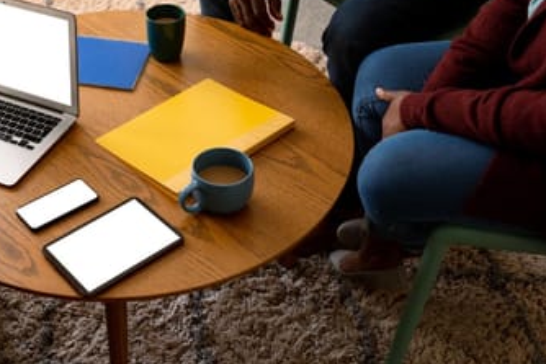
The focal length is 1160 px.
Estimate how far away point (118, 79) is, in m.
2.156
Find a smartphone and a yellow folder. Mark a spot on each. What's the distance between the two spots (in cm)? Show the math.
Smartphone: at (56, 204), depth ≈ 191.6 cm
Yellow folder: at (193, 131), depth ≈ 201.5 cm
Difference in the image plane ≈ 26.4 cm
Depth difference = 201.5 - 191.6 = 9.9 cm
Distance = sqrt(difference in the image plane^2 + depth difference^2) = sqrt(26.4^2 + 9.9^2) = 28.2 cm
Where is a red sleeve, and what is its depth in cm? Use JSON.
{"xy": [491, 31], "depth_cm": 210.4}
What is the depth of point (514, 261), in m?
2.400
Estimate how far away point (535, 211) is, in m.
1.886
